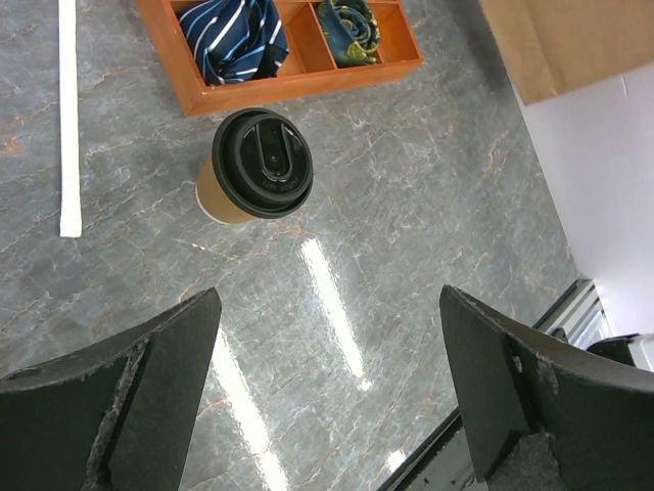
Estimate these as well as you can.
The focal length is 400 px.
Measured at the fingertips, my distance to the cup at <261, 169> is 7 in.
